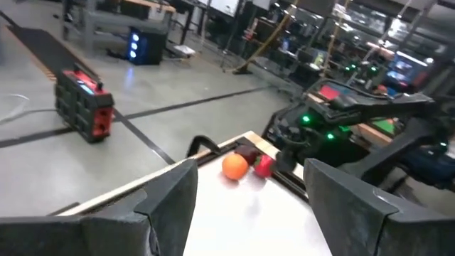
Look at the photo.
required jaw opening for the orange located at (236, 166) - 7 cm
